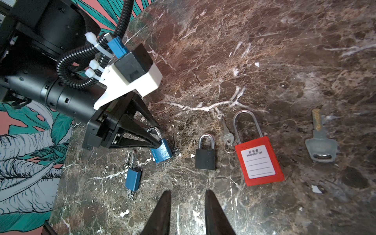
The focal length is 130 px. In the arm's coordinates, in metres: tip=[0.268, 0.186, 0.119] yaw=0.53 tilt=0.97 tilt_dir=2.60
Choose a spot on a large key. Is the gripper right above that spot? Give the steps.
Large key: pixel (320, 146)
Where the gripper would land: (230, 185)
Offset right in the picture ≈ 0.098 m
Offset up in the picture ≈ 0.039 m
Picture right, in the arm's axes = (cos(yaw), sin(yaw)) = (cos(0.53), sin(0.53)) = (0.863, 0.506)
Picture up, in the arm's axes = (-sin(yaw), cos(yaw)) = (-0.506, 0.863)
Move = offset right × picture right + offset up × picture up = 0.098 × (0.863, 0.506) + 0.039 × (-0.506, 0.863) = (0.065, 0.083) m
Target = tip + move = (0.268, 0.186) + (0.065, 0.083) = (0.333, 0.269) m
Length of the move = √(0.065² + 0.083²) = 0.105 m
Lined up (within 0.02 m)? 0.105 ≥ 0.02, so no
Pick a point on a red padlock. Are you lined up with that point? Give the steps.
Red padlock: pixel (258, 160)
Where the gripper would land: (230, 185)
Offset right in the picture ≈ 0.041 m
Offset up in the picture ≈ 0.027 m
Picture right, in the arm's axes = (cos(yaw), sin(yaw)) = (cos(0.53), sin(0.53)) = (0.863, 0.506)
Picture up, in the arm's axes = (-sin(yaw), cos(yaw)) = (-0.506, 0.863)
Move = offset right × picture right + offset up × picture up = 0.041 × (0.863, 0.506) + 0.027 × (-0.506, 0.863) = (0.022, 0.044) m
Target = tip + move = (0.268, 0.186) + (0.022, 0.044) = (0.290, 0.230) m
Length of the move = √(0.022² + 0.044²) = 0.049 m
Lined up (within 0.02 m)? 0.049 ≥ 0.02, so no
